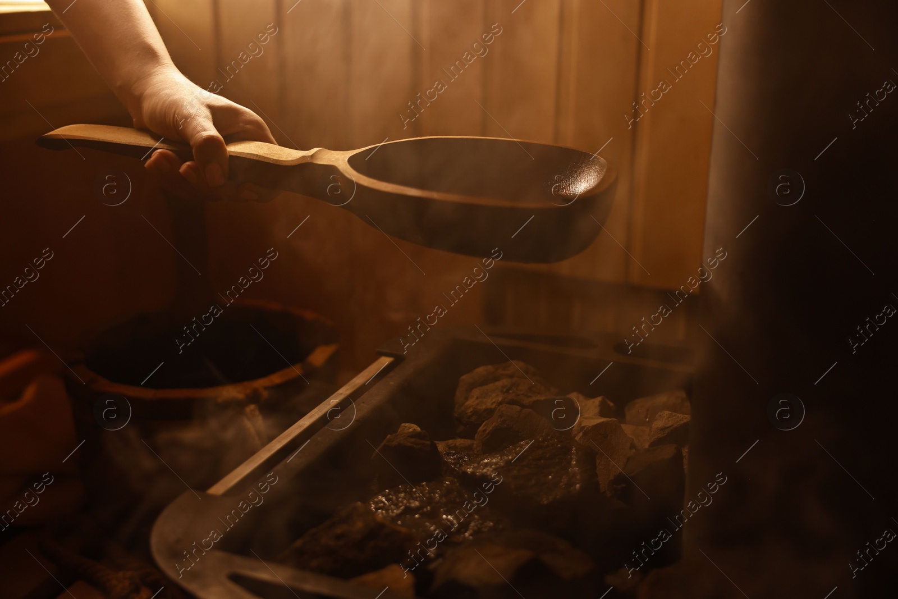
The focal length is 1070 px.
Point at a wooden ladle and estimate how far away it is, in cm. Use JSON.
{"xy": [420, 188], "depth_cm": 80.9}
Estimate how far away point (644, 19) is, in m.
1.019
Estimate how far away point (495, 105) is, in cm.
111.9
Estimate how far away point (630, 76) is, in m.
1.045
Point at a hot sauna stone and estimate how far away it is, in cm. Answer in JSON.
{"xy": [512, 561], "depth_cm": 66.6}
